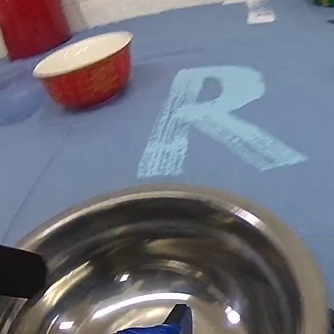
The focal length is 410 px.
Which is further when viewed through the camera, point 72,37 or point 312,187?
point 72,37

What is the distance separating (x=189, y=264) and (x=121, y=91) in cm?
31.0

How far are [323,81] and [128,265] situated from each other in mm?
270

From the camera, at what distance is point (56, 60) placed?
0.45 meters

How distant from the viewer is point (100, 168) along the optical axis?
317 mm

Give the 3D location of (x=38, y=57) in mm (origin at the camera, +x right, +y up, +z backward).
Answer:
(-249, 208, -741)

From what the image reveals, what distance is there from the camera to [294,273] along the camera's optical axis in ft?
0.39

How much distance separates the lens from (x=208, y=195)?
0.16 m

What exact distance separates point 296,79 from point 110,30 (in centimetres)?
47.9

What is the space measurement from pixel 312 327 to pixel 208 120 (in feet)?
0.82

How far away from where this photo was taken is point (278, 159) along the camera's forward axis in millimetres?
268

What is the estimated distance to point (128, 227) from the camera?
0.571ft

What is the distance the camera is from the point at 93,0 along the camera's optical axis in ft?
2.65

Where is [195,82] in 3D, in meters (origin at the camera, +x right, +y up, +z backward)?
(0.027, 0.086, -0.416)

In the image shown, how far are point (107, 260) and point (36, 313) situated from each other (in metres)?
0.04

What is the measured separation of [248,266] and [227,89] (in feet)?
0.86

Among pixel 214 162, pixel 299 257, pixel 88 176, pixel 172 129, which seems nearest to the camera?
pixel 299 257

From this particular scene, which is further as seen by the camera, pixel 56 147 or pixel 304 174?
pixel 56 147

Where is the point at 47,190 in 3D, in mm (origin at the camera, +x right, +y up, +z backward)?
(-93, -16, -312)

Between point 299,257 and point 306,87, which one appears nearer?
point 299,257

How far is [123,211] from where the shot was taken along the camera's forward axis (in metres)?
0.17

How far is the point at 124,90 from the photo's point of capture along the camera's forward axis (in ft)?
1.45

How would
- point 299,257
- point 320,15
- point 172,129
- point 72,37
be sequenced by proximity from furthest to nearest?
1. point 72,37
2. point 320,15
3. point 172,129
4. point 299,257
